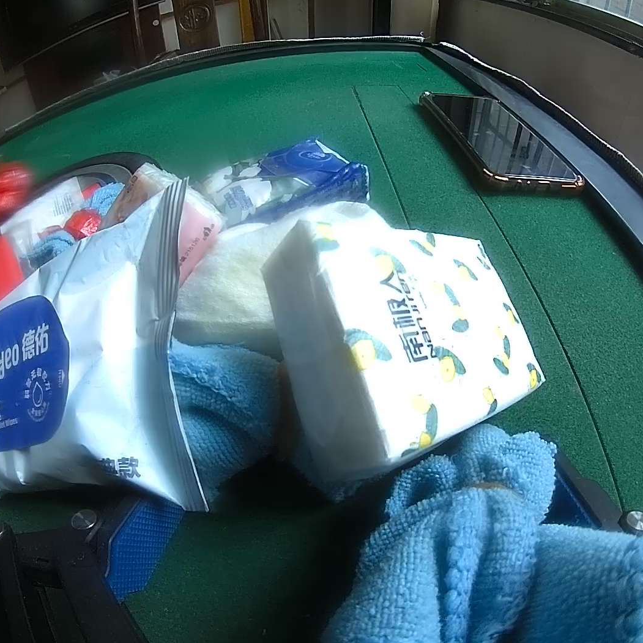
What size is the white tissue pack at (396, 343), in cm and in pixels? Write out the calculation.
True span ≈ 5.6 cm
Endpoints: (345, 222), (439, 442)
Span in pixels = √((439 - 345)² + (442 - 222)²) = 239 px
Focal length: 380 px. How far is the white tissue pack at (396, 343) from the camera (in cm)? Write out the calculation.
Depth = focal length · true span / span in pixels = 380 · 5.6 / 239 = 8.9 cm
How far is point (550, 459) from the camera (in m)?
0.085
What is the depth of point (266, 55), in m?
0.421
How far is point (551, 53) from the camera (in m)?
0.906
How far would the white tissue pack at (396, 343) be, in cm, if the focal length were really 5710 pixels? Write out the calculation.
Depth = focal length · true span / span in pixels = 5710 · 5.6 / 239 = 133.8 cm
